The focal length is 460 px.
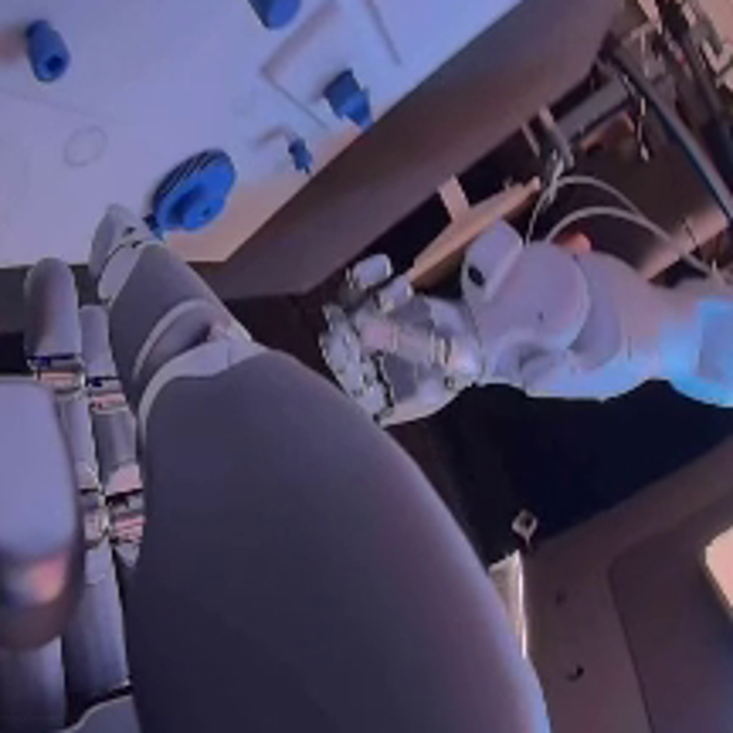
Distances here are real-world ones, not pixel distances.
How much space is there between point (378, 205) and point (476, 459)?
99.82 inches

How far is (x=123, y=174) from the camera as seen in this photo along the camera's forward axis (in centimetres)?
22.1

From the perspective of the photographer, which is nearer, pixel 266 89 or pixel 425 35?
pixel 266 89

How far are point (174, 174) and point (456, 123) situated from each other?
403mm

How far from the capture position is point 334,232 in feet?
2.12

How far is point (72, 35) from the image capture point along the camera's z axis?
5.01 inches

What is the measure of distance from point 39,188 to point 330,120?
216mm

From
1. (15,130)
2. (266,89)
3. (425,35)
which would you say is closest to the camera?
(15,130)

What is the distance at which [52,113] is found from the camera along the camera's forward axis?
14.9cm

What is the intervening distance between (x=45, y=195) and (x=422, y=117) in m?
0.37

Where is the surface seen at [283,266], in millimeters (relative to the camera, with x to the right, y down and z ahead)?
(-114, -114, 639)

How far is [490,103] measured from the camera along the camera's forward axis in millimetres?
550

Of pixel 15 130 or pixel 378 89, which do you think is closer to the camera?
pixel 15 130

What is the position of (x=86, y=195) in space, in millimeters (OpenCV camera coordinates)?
(-147, -80, 211)

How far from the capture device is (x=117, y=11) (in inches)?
5.30

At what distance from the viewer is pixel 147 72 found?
0.17 meters

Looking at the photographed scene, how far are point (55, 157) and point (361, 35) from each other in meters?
0.18

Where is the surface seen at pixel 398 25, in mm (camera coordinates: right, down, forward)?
(30, -170, 268)

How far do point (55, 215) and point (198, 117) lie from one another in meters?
0.09

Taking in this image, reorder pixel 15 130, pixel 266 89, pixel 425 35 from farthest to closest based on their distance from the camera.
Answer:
pixel 425 35 → pixel 266 89 → pixel 15 130

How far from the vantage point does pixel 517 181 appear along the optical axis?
1.71 m

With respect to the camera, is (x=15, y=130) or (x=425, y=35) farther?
(x=425, y=35)

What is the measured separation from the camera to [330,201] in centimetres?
51.9
